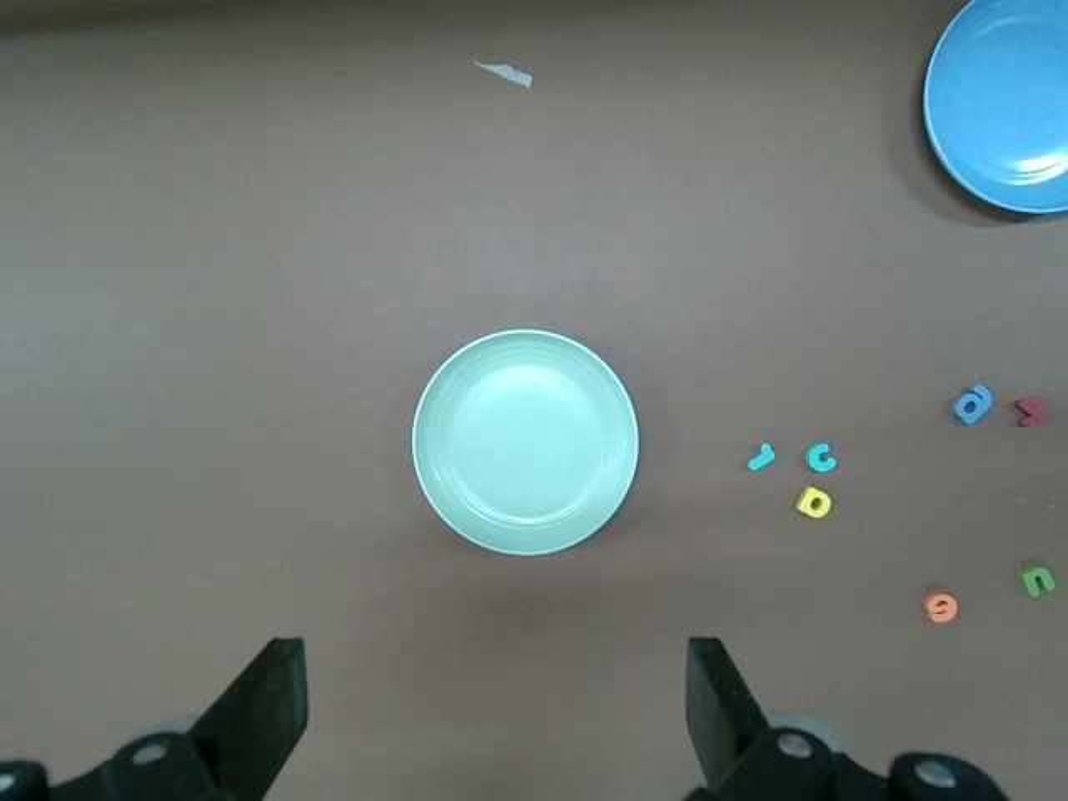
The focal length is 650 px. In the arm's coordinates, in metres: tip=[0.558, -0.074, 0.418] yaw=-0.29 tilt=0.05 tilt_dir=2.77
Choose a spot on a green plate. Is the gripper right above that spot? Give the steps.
Green plate: at (526, 444)
Where the gripper would land: (549, 437)
Offset right in the picture ~ -0.021 m
Offset up in the picture ~ -0.006 m
Picture right, in the arm's axes = (cos(yaw), sin(yaw)) = (cos(-0.29), sin(-0.29)) = (0.958, -0.286)
Picture up, in the arm's axes = (-sin(yaw), cos(yaw)) = (0.286, 0.958)
Move = offset right * picture right + offset up * picture up = -0.021 * (0.958, -0.286) + (-0.006) * (0.286, 0.958) = (-0.022, 0.000) m
Target = tip + move = (0.558, -0.074) + (-0.022, 0.000) = (0.536, -0.074) m
Length of the move = sqrt((-0.022)**2 + 0.000**2) = 0.022 m
Lined up (within 0.02 m)? 0.022 >= 0.02, so no
